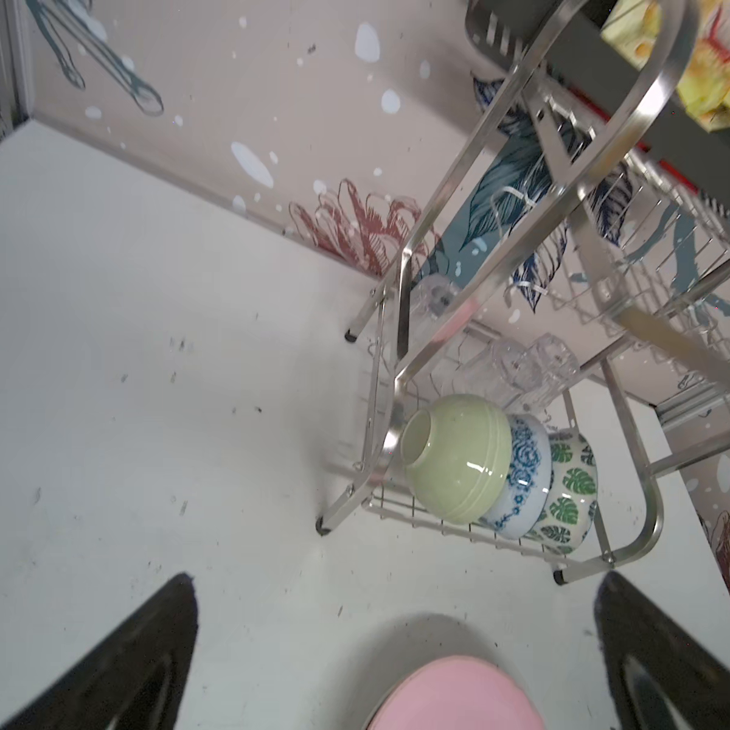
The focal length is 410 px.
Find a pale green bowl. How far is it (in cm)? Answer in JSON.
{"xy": [455, 437], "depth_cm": 34.9}
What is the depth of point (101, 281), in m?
0.410
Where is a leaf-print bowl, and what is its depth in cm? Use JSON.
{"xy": [561, 528], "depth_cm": 38.7}
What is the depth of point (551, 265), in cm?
66.7
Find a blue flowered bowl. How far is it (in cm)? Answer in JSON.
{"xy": [512, 515], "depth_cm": 36.6}
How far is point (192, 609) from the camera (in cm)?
9.4
